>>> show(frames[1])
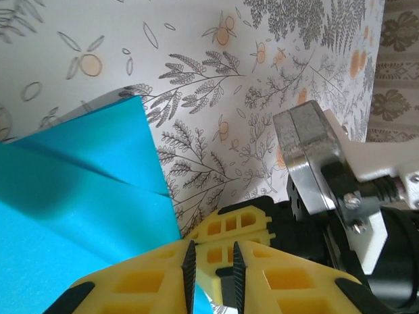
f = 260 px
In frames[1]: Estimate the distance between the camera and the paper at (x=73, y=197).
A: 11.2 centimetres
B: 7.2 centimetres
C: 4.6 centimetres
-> A: 11.2 centimetres
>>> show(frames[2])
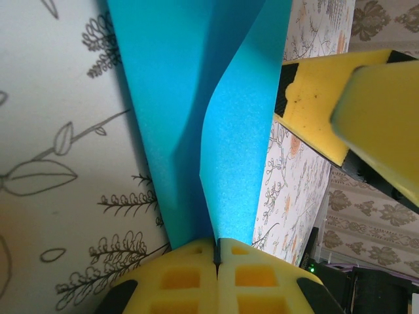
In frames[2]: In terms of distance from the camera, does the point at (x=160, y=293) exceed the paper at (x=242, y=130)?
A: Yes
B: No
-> B: No
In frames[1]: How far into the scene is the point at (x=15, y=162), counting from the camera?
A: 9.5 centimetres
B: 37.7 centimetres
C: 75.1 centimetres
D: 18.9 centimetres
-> A: 9.5 centimetres
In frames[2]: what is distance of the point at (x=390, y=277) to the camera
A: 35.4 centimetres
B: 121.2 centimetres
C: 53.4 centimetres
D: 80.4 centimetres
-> A: 35.4 centimetres
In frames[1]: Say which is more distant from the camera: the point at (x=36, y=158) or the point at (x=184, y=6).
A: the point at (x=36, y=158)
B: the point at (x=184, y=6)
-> B: the point at (x=184, y=6)
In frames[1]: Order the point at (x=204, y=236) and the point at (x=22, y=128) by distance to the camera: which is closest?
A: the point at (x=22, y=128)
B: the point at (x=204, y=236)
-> A: the point at (x=22, y=128)
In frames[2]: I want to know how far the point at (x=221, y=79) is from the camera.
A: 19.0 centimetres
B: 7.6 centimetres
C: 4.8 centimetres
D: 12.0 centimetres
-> B: 7.6 centimetres
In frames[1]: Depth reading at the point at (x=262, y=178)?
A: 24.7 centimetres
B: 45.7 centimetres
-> A: 24.7 centimetres
